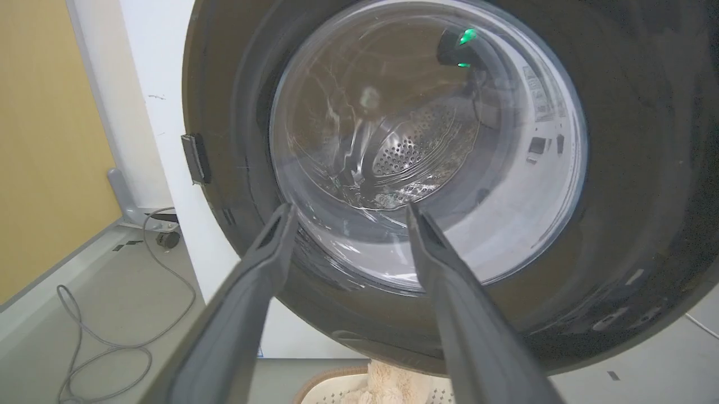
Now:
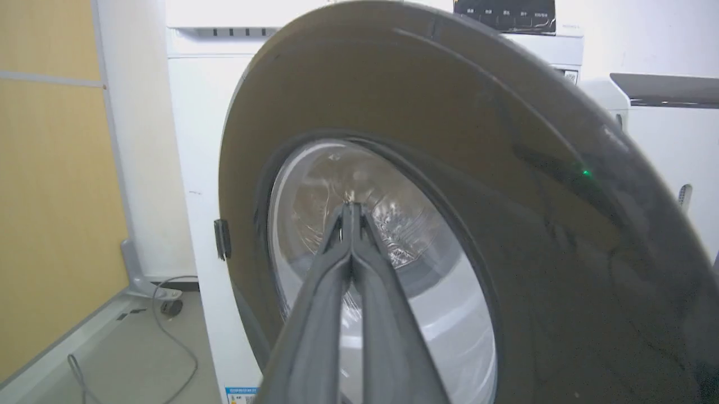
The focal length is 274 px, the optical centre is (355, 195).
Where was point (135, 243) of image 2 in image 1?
[123, 173]
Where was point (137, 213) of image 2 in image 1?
[122, 140]
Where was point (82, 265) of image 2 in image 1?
[66, 194]
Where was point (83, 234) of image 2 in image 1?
[62, 160]
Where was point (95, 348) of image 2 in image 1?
[91, 278]
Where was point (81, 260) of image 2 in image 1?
[64, 189]
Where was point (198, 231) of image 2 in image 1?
[166, 149]
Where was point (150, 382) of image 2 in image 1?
[147, 312]
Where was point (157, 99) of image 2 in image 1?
[128, 0]
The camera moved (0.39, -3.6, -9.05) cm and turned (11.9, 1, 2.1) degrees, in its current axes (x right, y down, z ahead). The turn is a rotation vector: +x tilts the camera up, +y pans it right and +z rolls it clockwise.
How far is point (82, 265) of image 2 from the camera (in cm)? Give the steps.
Same point in image 1: (66, 194)
Lens distortion: too large to triangulate
Estimated depth ≈ 78.7 cm
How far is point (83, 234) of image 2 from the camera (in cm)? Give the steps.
Same point in image 1: (62, 160)
Lens distortion: too large to triangulate
Estimated depth ≈ 78.6 cm
